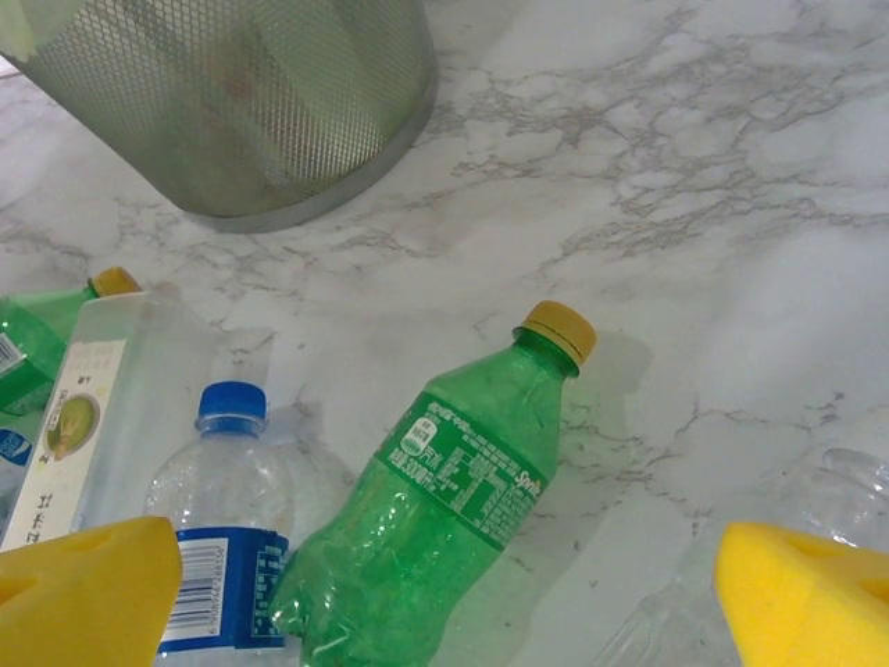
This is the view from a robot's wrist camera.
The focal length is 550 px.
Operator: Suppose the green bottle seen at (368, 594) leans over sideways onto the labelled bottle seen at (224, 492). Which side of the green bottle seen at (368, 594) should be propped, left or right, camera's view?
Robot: left
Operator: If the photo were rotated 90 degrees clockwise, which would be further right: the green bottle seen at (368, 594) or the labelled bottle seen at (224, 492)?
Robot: the labelled bottle
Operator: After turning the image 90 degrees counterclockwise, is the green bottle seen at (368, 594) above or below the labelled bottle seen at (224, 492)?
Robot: above
